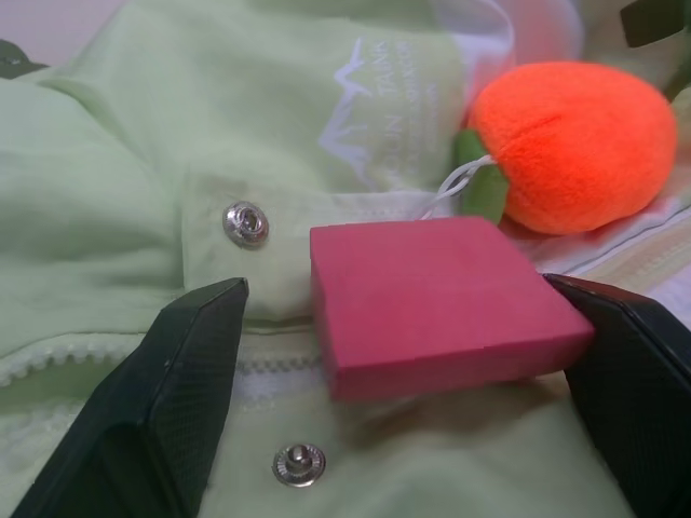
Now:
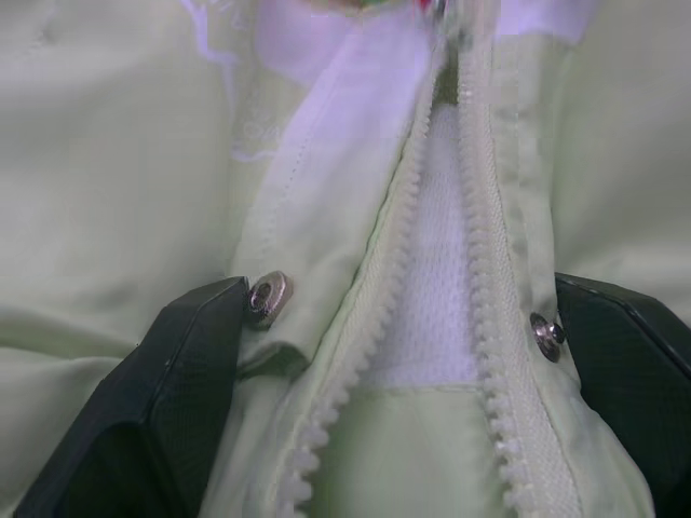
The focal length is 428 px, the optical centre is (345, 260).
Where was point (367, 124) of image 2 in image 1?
hidden
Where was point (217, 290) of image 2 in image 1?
on the gripper
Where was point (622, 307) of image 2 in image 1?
on the gripper
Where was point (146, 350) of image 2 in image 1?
on the gripper
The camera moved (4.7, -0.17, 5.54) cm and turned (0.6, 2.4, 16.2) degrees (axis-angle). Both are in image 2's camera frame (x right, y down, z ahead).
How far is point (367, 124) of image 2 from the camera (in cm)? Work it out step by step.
Same point in image 1: hidden, so can't triangulate
Estimated depth ≈ 11.2 cm
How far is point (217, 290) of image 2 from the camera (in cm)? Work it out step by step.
Same point in image 1: it moves with the camera, so can't triangulate
Estimated depth ≈ 8.1 cm
